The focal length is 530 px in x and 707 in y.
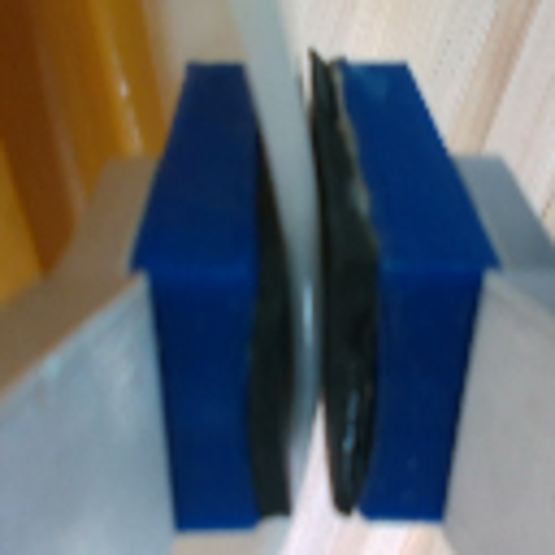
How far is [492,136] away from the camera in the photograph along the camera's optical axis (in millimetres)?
419

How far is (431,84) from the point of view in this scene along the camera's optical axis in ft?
1.31

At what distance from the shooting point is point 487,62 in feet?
1.32

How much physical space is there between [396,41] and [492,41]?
75mm

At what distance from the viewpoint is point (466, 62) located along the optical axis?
399 millimetres

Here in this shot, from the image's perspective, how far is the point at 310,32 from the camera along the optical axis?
14.54 inches

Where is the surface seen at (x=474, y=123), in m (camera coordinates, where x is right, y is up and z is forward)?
(0.150, 0.088, 0.413)

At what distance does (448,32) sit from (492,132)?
0.07m

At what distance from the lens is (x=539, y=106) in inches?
16.59

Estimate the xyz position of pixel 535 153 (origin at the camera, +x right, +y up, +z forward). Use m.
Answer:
(0.205, 0.073, 0.432)

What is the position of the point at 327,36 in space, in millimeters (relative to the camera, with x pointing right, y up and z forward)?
(34, 124, 372)

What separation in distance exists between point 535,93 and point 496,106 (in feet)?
0.11

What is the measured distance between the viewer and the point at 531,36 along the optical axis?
1.328 ft

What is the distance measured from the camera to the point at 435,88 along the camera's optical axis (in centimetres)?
39.9

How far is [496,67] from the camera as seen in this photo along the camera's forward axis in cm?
40.5
